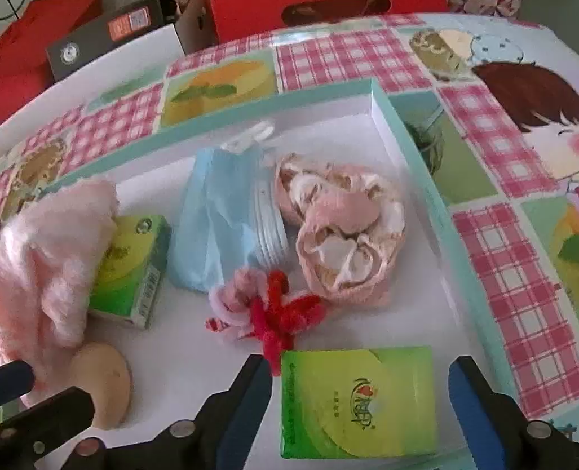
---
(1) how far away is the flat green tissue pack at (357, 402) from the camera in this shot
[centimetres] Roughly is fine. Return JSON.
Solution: {"result_cm": 12}
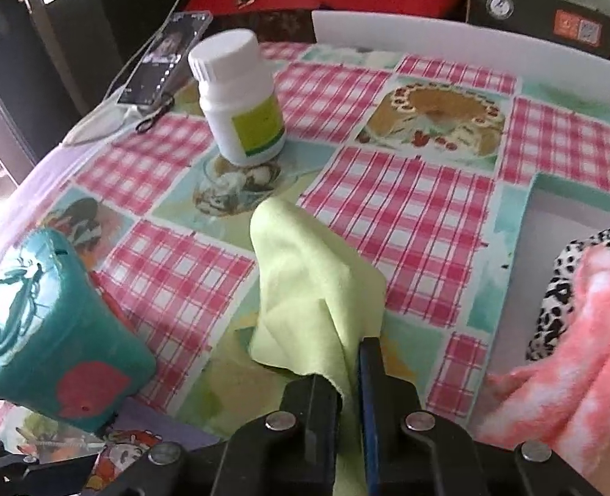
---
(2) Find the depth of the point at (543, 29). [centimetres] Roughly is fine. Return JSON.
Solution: {"result_cm": 31}
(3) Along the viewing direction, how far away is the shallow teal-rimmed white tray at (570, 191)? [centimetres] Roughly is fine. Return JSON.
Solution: {"result_cm": 19}
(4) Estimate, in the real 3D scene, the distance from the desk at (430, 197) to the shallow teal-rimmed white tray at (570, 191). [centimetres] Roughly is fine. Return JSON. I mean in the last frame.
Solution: {"result_cm": 10}
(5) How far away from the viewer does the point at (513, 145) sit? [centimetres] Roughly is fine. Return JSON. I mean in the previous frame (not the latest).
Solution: {"result_cm": 21}
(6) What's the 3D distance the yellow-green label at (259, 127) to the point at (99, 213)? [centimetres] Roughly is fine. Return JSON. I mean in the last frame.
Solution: {"result_cm": 17}
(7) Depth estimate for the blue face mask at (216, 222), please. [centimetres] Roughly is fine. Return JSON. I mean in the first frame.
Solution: {"result_cm": 18}
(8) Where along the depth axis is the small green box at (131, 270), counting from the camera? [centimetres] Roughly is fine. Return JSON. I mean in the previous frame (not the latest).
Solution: {"result_cm": 18}
